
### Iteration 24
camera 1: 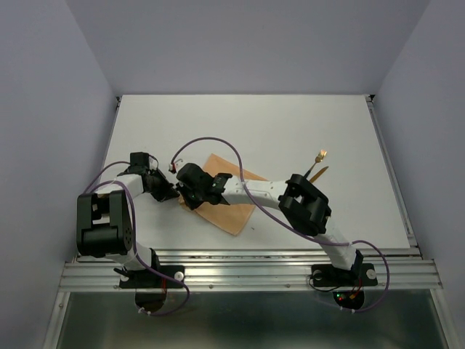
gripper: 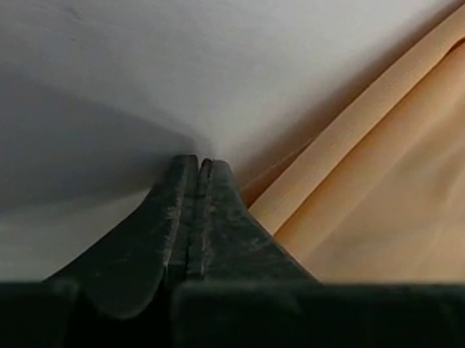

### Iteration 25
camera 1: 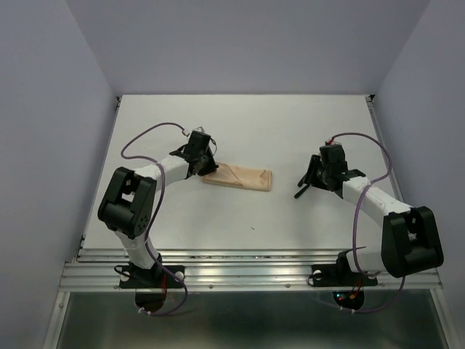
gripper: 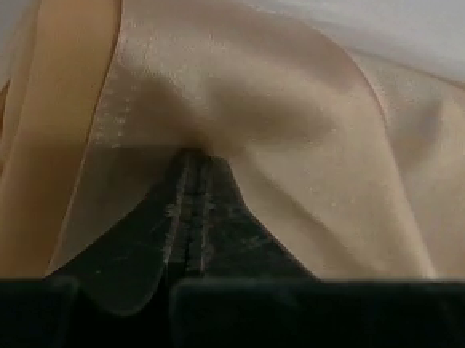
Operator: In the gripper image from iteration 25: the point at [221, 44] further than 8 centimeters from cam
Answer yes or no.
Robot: yes
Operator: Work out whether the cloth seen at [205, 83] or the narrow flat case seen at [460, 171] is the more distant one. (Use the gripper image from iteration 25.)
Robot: It's the narrow flat case.
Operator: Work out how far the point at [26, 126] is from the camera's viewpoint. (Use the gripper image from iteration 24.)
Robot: About 11.8 centimeters from the camera.
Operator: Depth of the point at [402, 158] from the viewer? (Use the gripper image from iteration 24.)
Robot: The camera is 19.1 centimeters from the point at [402, 158].
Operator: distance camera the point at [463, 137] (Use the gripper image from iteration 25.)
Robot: The point at [463, 137] sits about 20.0 centimeters away.
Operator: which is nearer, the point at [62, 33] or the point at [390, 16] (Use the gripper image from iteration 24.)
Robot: I'd say the point at [62, 33].
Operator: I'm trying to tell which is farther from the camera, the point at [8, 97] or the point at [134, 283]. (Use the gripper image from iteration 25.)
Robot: The point at [8, 97], by depth.
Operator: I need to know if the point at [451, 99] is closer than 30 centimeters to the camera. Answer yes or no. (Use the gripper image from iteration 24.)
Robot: yes
